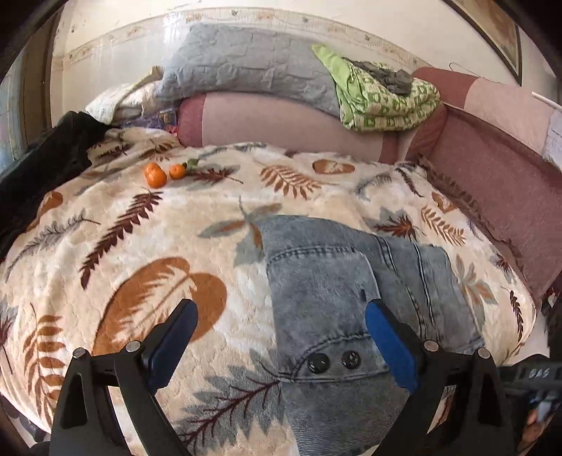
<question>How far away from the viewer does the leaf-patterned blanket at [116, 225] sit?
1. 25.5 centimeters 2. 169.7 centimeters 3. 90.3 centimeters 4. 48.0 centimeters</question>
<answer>1</answer>
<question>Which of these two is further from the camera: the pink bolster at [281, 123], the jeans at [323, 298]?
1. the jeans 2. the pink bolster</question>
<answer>2</answer>
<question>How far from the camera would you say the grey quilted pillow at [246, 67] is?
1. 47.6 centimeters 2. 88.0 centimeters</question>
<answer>1</answer>
